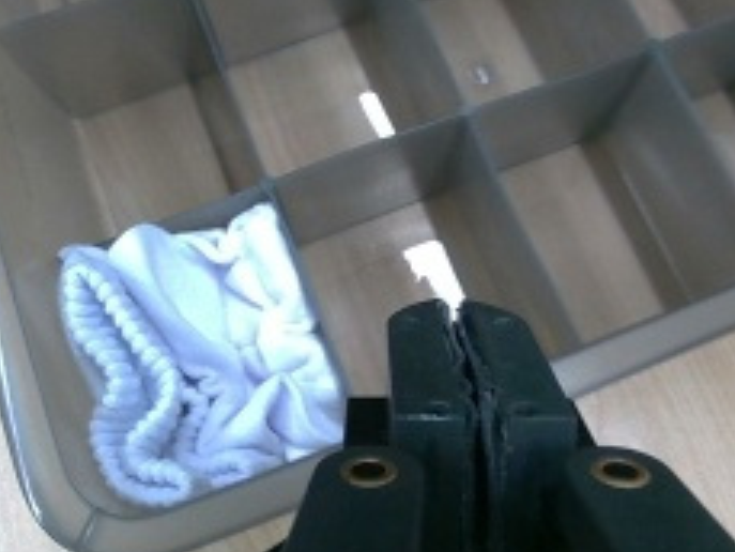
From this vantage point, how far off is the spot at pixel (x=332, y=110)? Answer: 10.2 inches.
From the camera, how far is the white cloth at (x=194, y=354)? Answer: 7.1 inches.
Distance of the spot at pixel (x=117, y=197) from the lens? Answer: 9.7 inches.
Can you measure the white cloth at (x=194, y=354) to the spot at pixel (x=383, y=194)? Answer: 3.3 inches.
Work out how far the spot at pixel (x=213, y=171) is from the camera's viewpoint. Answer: 9.9 inches.
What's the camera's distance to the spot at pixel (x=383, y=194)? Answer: 9.0 inches.
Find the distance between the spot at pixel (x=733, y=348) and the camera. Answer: 9.0 inches.
